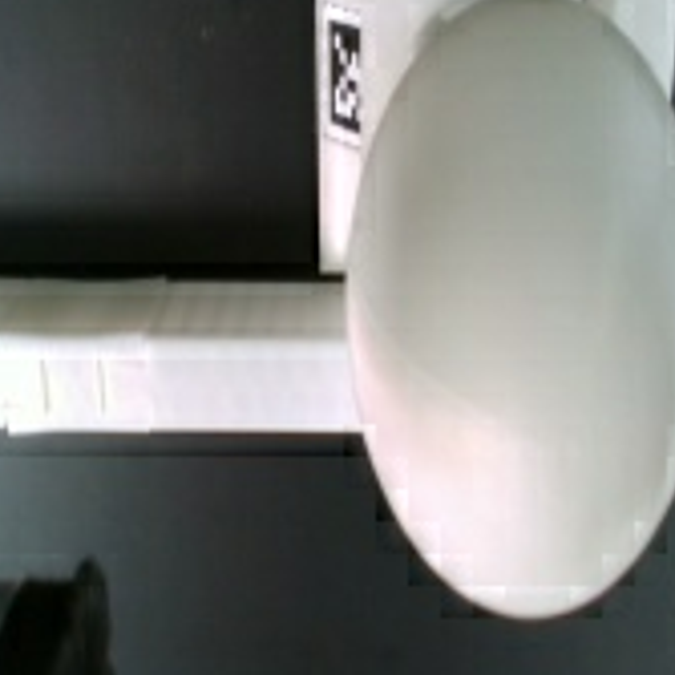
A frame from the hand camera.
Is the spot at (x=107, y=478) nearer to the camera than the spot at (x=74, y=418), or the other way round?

The spot at (x=74, y=418)

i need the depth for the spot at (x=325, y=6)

21.6 cm

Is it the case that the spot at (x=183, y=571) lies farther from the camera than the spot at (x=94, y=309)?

Yes

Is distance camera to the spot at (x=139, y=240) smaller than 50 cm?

Yes

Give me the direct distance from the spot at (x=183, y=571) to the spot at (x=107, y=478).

4.0 cm

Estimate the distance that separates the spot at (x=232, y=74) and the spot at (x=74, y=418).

9.0 cm

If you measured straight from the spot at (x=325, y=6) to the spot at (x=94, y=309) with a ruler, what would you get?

10.3 cm

